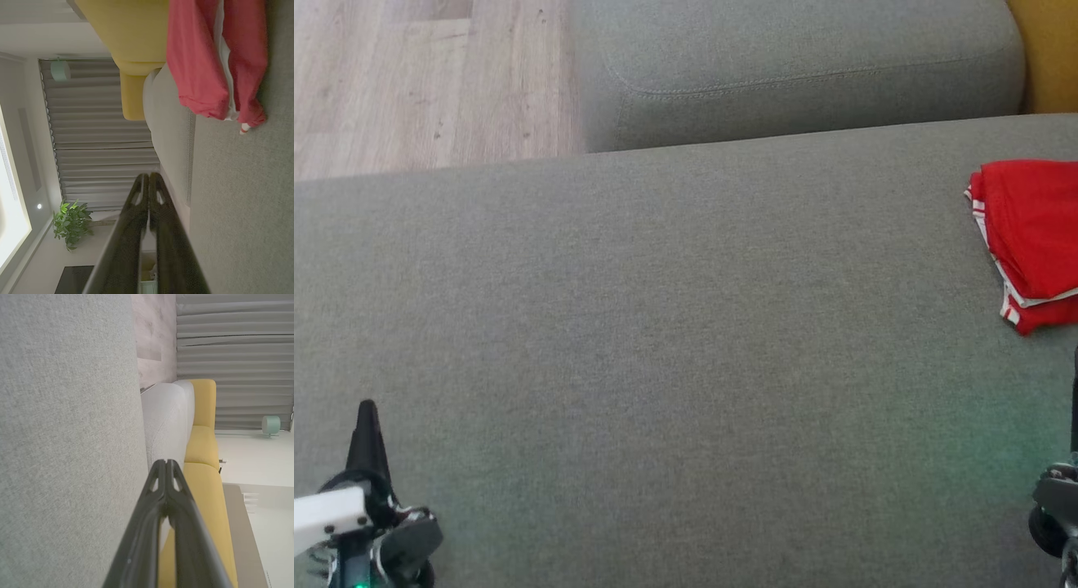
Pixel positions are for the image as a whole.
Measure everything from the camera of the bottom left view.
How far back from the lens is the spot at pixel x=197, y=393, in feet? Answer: 9.2 feet
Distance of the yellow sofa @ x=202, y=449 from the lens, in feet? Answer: 6.5 feet
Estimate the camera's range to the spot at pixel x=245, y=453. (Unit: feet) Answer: 8.4 feet
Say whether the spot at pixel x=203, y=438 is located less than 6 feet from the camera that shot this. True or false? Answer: False
